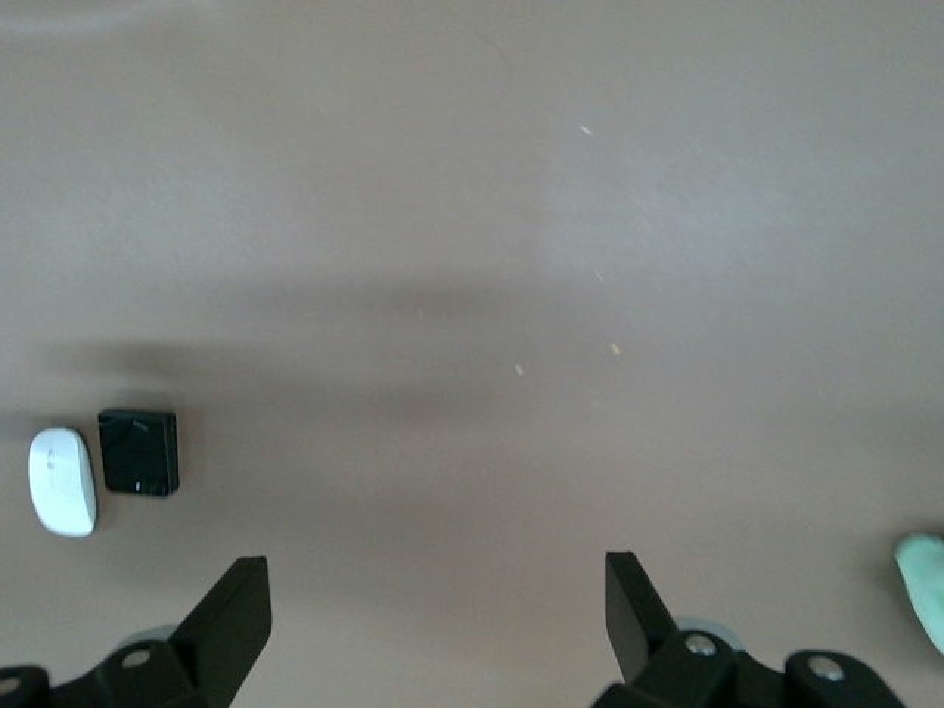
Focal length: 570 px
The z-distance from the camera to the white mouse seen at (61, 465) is 561 mm.
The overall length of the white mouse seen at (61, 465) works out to 114 mm.
